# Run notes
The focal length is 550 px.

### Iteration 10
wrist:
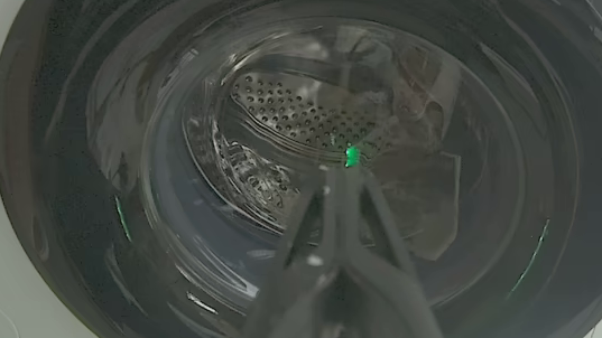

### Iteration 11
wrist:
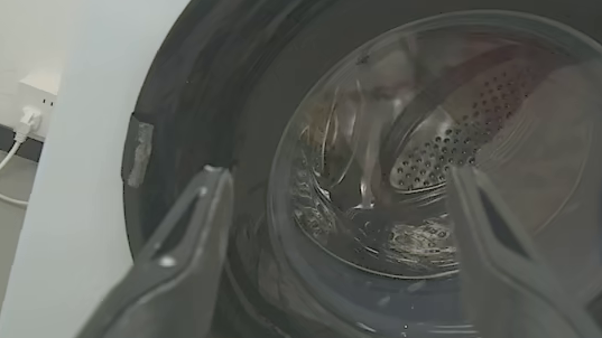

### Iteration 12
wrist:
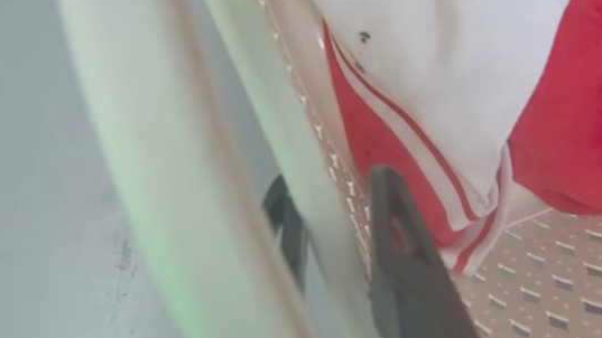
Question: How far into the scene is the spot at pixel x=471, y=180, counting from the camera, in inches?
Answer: 7.9 inches

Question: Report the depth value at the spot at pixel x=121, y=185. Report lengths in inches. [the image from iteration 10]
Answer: 18.2 inches

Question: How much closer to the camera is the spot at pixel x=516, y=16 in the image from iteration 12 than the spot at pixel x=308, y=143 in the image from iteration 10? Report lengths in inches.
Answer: 12.5 inches

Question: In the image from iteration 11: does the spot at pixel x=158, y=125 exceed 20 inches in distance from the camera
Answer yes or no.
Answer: no

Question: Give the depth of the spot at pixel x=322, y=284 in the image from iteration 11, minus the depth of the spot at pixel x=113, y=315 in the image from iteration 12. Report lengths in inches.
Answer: 4.6 inches

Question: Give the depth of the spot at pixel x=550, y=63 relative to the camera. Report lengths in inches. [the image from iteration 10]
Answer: 13.2 inches

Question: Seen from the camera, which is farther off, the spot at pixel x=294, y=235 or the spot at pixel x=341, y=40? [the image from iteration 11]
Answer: the spot at pixel x=294, y=235

